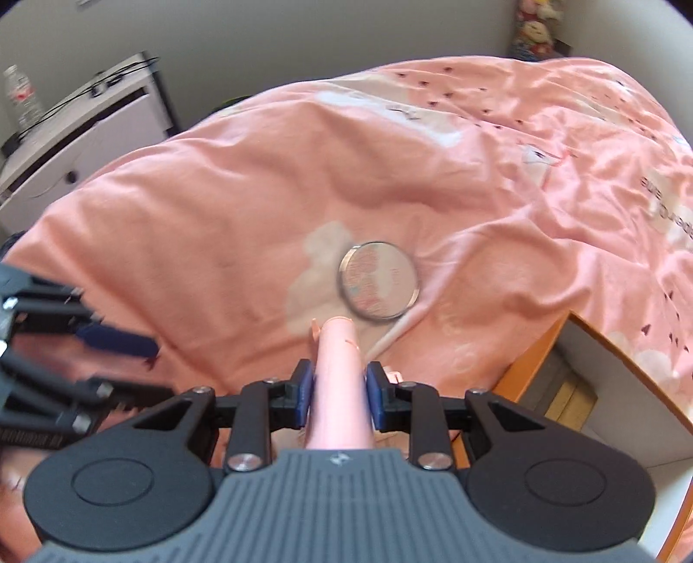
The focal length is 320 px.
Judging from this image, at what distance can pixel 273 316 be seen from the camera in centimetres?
26.5

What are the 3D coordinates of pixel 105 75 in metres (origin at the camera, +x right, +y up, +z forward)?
(-0.661, 0.611, 0.575)

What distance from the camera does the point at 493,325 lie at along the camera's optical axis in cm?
28.3

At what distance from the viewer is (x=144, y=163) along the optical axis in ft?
0.79

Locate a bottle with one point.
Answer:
[21,98]

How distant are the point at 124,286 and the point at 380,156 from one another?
268 mm

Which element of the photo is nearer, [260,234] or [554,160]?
[260,234]

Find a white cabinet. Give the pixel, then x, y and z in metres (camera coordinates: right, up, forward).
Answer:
[82, 147], at (-0.513, 0.289, 0.445)

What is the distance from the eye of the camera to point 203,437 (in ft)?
0.24

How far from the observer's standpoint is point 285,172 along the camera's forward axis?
0.968ft

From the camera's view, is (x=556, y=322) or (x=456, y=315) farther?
(x=456, y=315)

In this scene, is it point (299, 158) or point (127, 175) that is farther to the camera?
point (299, 158)

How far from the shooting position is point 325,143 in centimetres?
31.8

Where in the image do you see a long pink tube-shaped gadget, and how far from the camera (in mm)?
(340, 385), 116 mm

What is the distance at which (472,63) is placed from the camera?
47.2 centimetres

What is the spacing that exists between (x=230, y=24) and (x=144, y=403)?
4.368 feet

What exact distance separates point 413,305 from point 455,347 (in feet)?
0.18

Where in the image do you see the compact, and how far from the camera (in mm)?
(378, 282), 290 mm

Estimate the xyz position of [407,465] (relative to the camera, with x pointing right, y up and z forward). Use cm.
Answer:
(1.2, -3.2, 5.2)

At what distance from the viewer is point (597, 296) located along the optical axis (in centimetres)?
26.2

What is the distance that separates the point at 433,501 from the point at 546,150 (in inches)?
21.41
